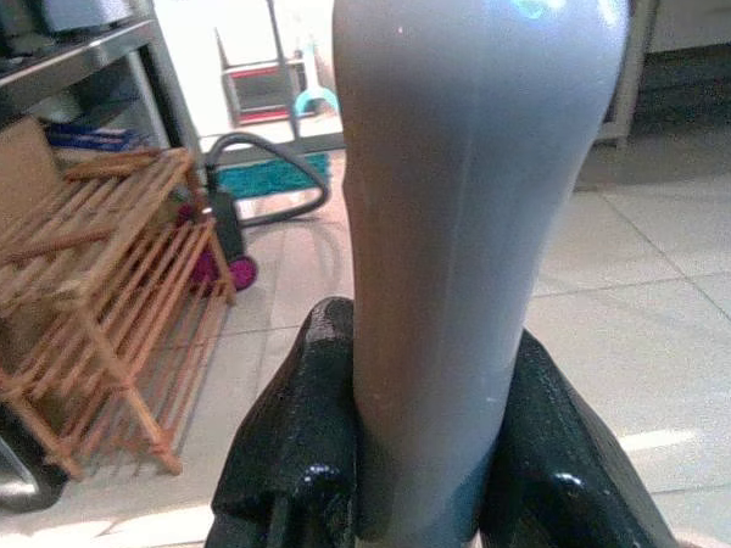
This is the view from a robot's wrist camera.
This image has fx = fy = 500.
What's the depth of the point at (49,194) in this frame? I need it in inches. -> approximately 39.2 in
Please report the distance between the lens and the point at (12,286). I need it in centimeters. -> approximately 71.4 cm
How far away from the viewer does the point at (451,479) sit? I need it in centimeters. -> approximately 6.3 cm
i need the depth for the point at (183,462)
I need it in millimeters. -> approximately 938 mm
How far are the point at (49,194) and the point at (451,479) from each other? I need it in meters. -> approximately 1.148 m
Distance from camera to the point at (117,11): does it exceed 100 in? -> no
